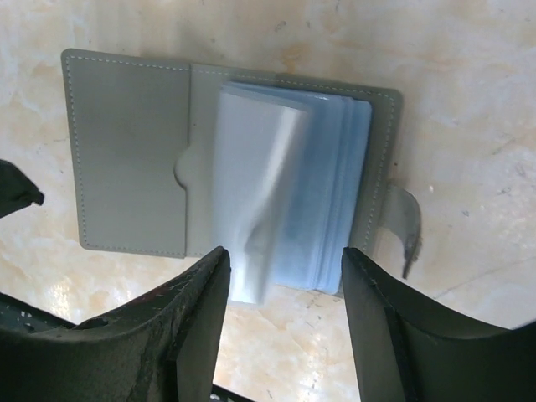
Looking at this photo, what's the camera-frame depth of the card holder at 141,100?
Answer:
Close to 183 mm.
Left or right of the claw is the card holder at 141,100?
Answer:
Looks like left.
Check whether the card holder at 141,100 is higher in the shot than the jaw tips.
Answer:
Yes.
